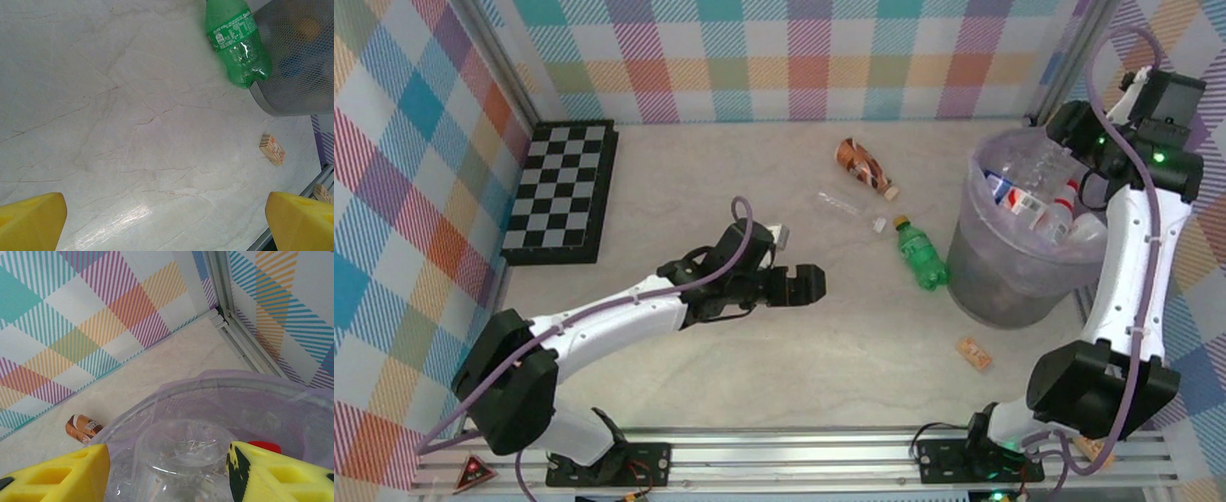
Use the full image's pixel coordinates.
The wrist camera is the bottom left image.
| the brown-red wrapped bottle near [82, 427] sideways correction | Left: 19.6 centimetres. |
